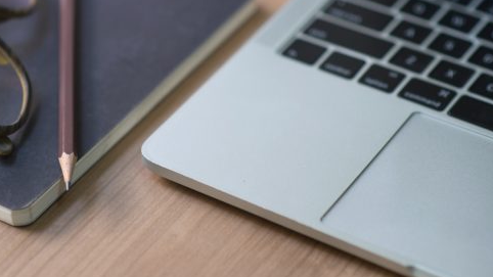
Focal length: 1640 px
estimated depth of the pencil located at [65, 59]: 0.713m
camera depth of the laptop key located at [349, 39]: 0.726m
the spot at [63, 78] depth estimate: 0.703m
3D dist the laptop key located at [349, 39] to the spot at [192, 208]: 0.115m
line length the pencil located at [65, 59] to the spot at [286, 45]: 0.098m
the spot at [25, 27] distance from lens: 0.742m
viewer distance to the spot at [286, 45]: 0.725m
